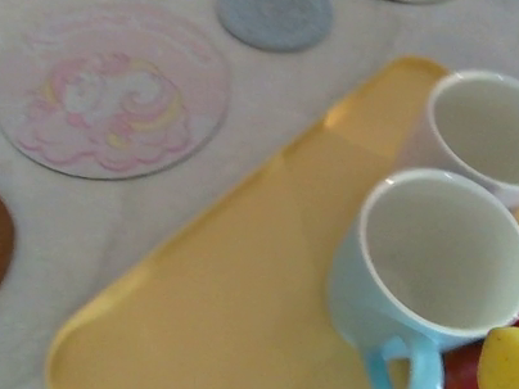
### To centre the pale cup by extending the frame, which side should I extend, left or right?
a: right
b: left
a

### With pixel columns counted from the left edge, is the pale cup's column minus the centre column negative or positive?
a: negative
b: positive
b

